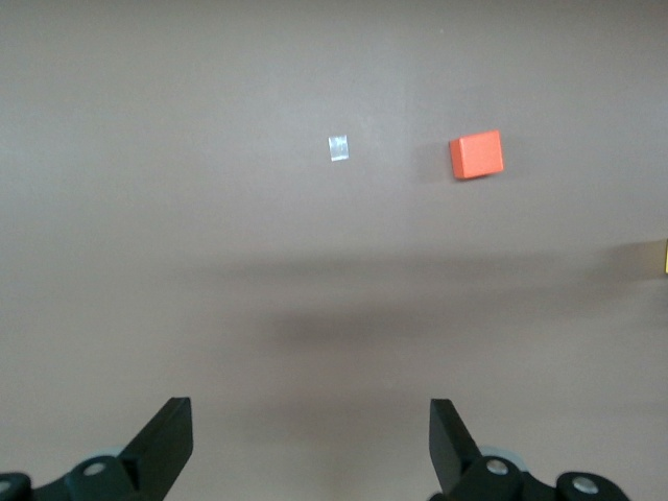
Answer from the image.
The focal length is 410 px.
What forward distance along the approach axis separates the fingertips from the orange cube @ (x=476, y=156) in millimeters?
Answer: 349 mm along the approach axis.
Estimate how far the orange cube @ (x=476, y=156) sits to the left or right of the gripper tips. [millimeters]
Answer: My estimate is 182 mm to the right.
My hand camera: how far up or down to the orange cube @ (x=476, y=156) from my aim in millimeters?
Answer: Estimate: 155 mm up.
